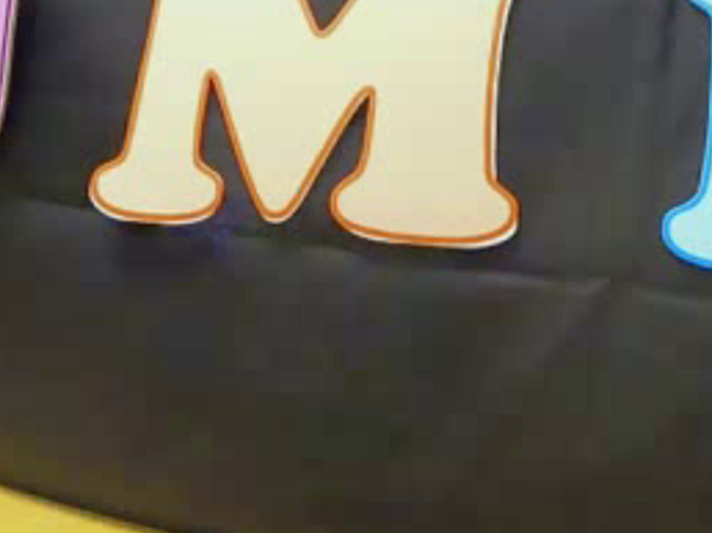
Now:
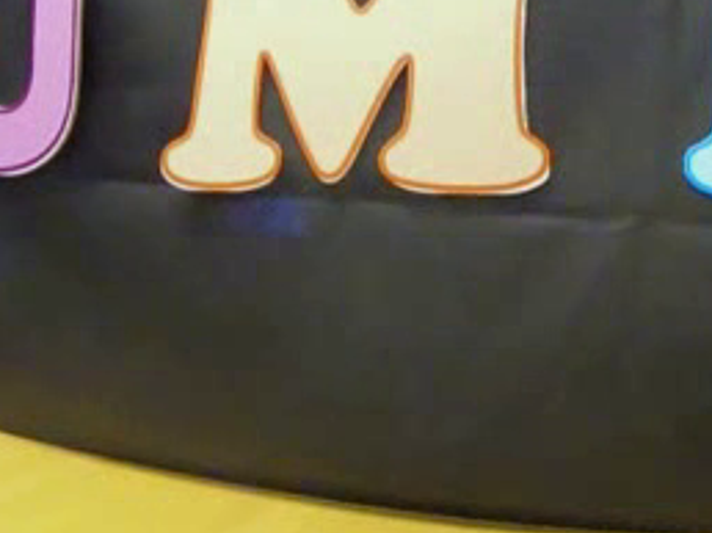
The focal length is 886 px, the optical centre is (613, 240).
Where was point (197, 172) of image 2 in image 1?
[130, 200]
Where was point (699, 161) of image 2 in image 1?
[678, 224]
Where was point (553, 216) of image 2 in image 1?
[515, 275]
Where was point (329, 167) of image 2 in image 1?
[275, 204]
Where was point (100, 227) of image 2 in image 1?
[21, 250]
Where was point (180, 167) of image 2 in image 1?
[112, 192]
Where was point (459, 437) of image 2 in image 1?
[398, 503]
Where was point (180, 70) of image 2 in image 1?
[119, 84]
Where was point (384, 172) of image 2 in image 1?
[335, 214]
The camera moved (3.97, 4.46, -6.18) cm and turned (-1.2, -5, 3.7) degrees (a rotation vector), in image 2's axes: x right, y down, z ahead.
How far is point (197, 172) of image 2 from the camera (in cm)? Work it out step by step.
Same point in image 1: (130, 200)
Lens distortion: too large to triangulate
Depth by eye ≈ 79.7 cm
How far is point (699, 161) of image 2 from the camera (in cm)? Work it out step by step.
Same point in image 1: (678, 224)
Lens distortion: too large to triangulate
Depth by eye ≈ 81.7 cm
